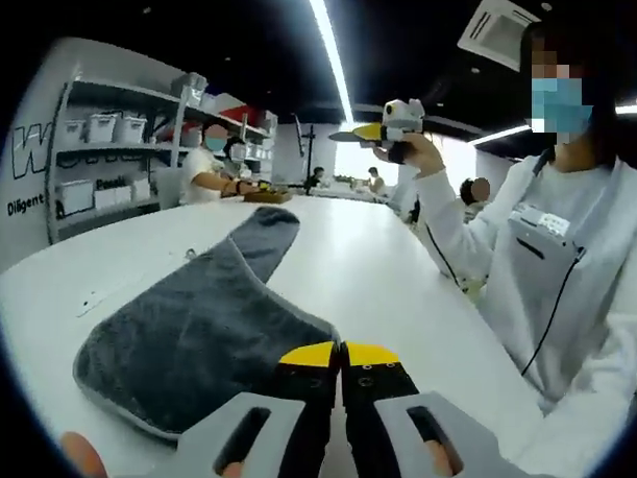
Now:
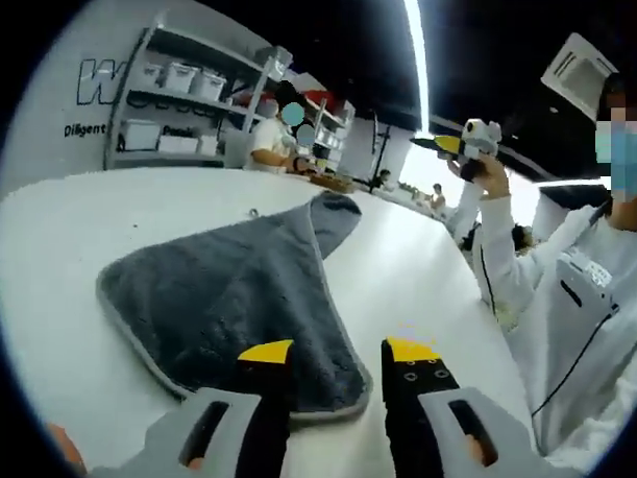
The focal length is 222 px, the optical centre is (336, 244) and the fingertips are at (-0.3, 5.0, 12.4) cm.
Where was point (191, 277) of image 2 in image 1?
[146, 340]
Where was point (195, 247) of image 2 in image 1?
[141, 311]
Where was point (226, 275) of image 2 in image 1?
[175, 332]
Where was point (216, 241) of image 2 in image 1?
[159, 297]
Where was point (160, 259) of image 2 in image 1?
[114, 332]
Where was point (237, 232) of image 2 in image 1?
[176, 281]
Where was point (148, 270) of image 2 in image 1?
[108, 346]
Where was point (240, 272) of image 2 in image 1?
[186, 326]
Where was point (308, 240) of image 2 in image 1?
[241, 271]
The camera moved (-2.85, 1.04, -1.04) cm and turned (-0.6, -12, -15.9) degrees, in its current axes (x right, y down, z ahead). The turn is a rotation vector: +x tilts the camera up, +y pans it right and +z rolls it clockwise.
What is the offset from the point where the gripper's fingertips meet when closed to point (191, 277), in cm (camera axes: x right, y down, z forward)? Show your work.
In image 1: (146, 340)
Lens distortion: too large to triangulate
Depth ≈ 18.7 cm
Right of the camera ≈ -14.6 cm
Down from the camera ≈ 3.3 cm
Offset = (right, down, depth) - fingertips = (-14.6, 3.3, 18.7) - (-0.3, 5.0, 12.4) = (-14.3, -1.7, 6.3) cm
Between the fingers? no
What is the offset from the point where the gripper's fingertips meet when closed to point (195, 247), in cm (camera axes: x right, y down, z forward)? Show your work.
In image 1: (141, 311)
Lens distortion: large, but it mostly cancels out here
Corrected for the turn = (141, 311) rotated by (0.6, 12, 15.9) degrees = (203, 257)
Shift in y = 257 - 247 = 10 px
Pixels from centre = 257 - 244 = 13 px
Depth = (focal length × move down - pixels from centre × move ahead) / shift = (222 × 1.04 - 13 × (-1.04)) / 10 = (230.88 - (-13.52)) / 10 = 244.4 / 10 = 24.4 cm
Right of the camera ≈ -18.1 cm
Down from the camera ≈ 0.5 cm
Offset = (right, down, depth) - fingertips = (-18.1, 0.5, 24.4) - (-0.3, 5.0, 12.4) = (-17.8, -4.5, 12.0) cm
Between the fingers? no
